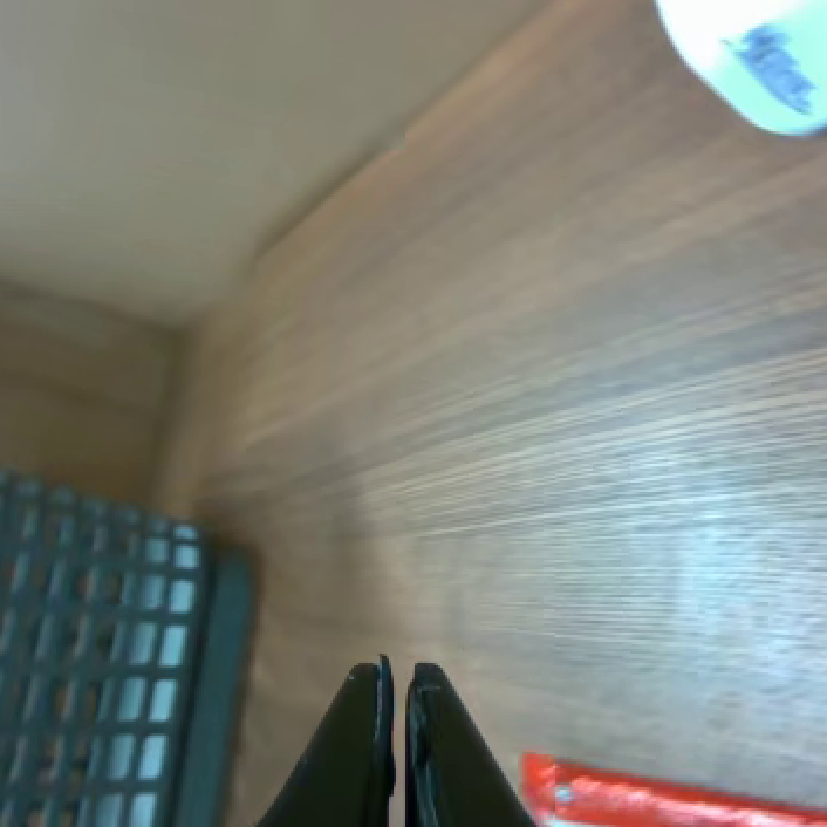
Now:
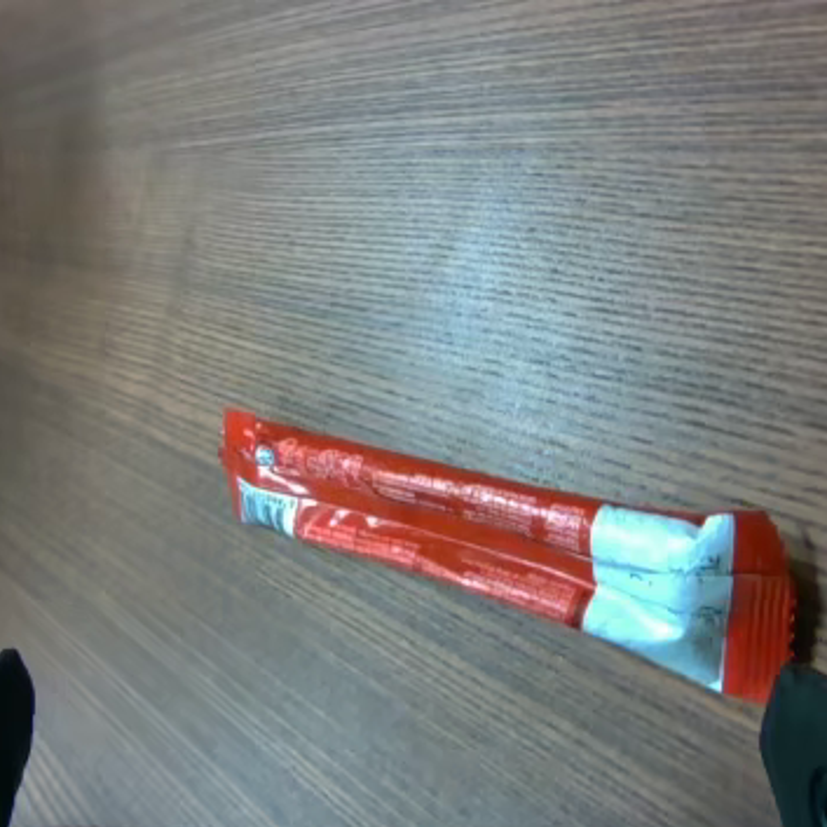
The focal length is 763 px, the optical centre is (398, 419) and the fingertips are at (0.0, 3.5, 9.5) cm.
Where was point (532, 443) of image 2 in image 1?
[783, 761]
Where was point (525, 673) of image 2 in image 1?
out of view
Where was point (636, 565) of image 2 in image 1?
out of view
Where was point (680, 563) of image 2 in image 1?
out of view
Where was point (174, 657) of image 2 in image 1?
out of view
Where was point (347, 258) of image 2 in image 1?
[591, 617]
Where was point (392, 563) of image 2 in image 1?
out of view
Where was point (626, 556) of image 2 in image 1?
out of view
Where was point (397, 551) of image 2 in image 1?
out of view
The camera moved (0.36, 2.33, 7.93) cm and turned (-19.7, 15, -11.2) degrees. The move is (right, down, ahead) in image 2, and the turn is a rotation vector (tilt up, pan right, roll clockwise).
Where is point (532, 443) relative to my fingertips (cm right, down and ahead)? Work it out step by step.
In image 1: (783, 761)
Lens distortion: too large to triangulate
Depth ~ 16.7 cm
Right of the camera = (x - centre x) * depth / focal length = (532 - 398) * 16.7 / 763 = 2.9 cm
Down from the camera = (y - centre y) * depth / focal length = (443 - 419) * 16.7 / 763 = 0.5 cm
From the fingertips = (right, down, depth) - fingertips = (2.9, 0.5, 16.7) - (0.0, 3.5, 9.5) = (2.9, -3.0, 7.2) cm
Between the fingers? no
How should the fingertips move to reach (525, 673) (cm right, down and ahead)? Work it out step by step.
In image 1: out of view, so can't triangulate
Depth ~ 15.9 cm
Right of the camera = (x - centre x) * depth / focal length = (525 - 398) * 15.9 / 763 = 2.6 cm
Down from the camera = (y - centre y) * depth / focal length = (673 - 419) * 15.9 / 763 = 5.3 cm
From the fingertips = (right, down, depth) - fingertips = (2.6, 5.3, 15.9) - (0.0, 3.5, 9.5) = (2.6, 1.8, 6.4) cm
Between the fingers? no
